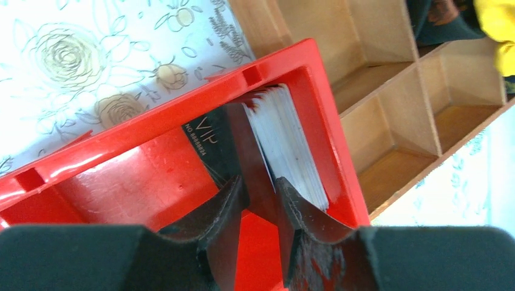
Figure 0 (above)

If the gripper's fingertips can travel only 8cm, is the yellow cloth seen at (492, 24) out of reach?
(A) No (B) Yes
B
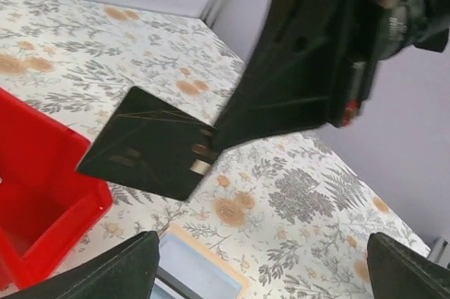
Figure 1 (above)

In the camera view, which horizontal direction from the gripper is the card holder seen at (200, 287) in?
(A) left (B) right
A
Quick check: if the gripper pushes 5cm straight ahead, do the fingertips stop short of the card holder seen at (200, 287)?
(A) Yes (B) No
A
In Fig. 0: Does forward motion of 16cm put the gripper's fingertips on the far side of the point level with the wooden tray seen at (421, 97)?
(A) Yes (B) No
A
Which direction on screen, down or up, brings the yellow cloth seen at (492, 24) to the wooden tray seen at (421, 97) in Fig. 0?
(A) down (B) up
A
